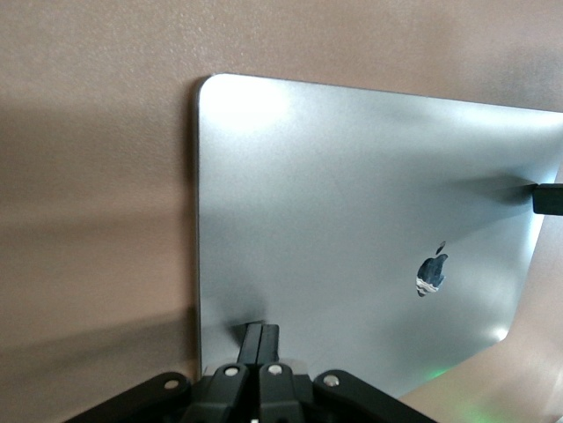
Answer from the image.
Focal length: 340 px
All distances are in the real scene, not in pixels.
### How far is the spot at pixel (274,293) to the spot at pixel (233,300)? Answer in a sentence.
The distance separating the spot at pixel (274,293) and the spot at pixel (233,300) is roughly 2.1 cm.

### am i right that the spot at pixel (37,367) is further from camera than the spot at pixel (450,95)
no

### Check which of the spot at pixel (66,33) and the spot at pixel (274,293) is farther from the camera. Answer in a sentence.
From the camera's viewpoint, the farther of the spot at pixel (66,33) and the spot at pixel (274,293) is the spot at pixel (274,293).

### Tell me the distance from the viewpoint to the spot at pixel (233,300). Answer in a sentence.
Looking through the camera, the spot at pixel (233,300) is about 15.2 cm away.

### What is the depth value of the spot at pixel (106,258)? Answer in a sentence.
The spot at pixel (106,258) is at a depth of 12.6 cm.

### Length of the straight line joining the spot at pixel (497,274) and the spot at pixel (37,367)? Answer in a sentence.
From the spot at pixel (497,274) to the spot at pixel (37,367) it is 31.3 cm.

### What's the camera depth reading for the spot at pixel (497,274)? Answer in a sentence.
Seen from the camera, the spot at pixel (497,274) lies at a depth of 28.3 cm.

